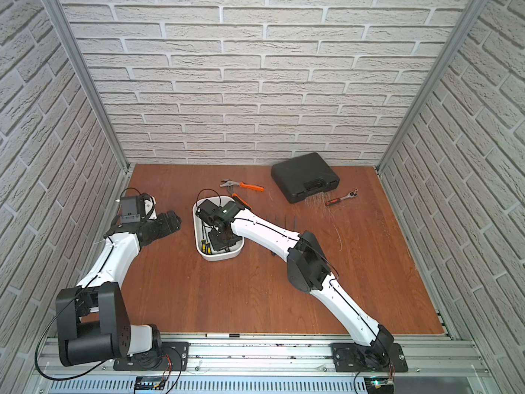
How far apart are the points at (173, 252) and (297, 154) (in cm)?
68.0
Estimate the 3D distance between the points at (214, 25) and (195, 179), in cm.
59.3
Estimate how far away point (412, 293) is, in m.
0.875
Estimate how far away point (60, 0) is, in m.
0.771
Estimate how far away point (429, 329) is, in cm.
81.0
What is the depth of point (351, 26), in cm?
82.0
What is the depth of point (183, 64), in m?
0.912
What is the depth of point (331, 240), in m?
0.992
